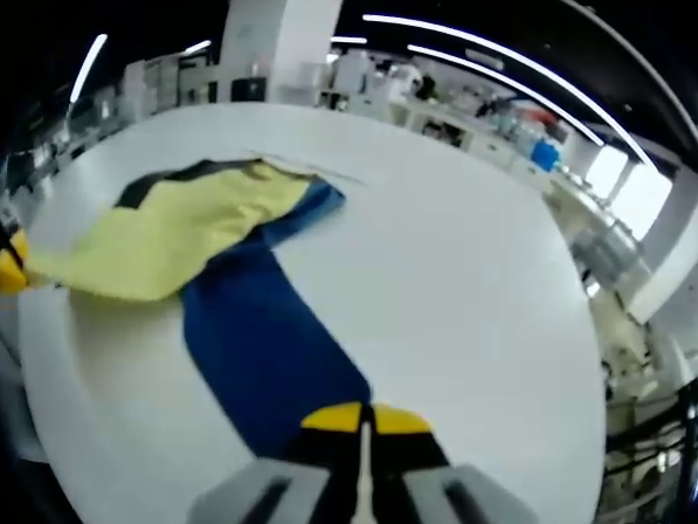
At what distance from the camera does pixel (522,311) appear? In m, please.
Its depth is about 0.222 metres.
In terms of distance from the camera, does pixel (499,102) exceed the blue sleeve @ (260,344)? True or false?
True.
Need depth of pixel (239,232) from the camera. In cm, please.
24.1 centimetres, roughly.
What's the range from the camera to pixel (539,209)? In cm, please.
49.6 centimetres from the camera.
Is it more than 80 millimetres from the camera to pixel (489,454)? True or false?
True.
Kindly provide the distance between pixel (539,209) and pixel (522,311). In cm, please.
~45.7 centimetres
